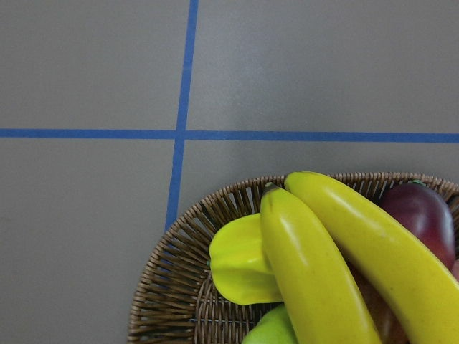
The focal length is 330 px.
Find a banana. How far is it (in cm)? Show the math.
Pixel: (419, 289)
Edge pixels: (359, 270), (408, 230)
Size in pixels = sqrt((408 - 359)**2 + (270 - 230)**2) = 63 px
True size ~ 3.4 cm
Distance from the camera = focal length * true size / size in pixels = 330 * 3.4 / 63 = 17.8 cm
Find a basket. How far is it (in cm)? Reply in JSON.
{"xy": [179, 307], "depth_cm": 27.2}
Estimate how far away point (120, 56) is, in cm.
36.7
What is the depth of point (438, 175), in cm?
30.9
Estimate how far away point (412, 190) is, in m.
0.246
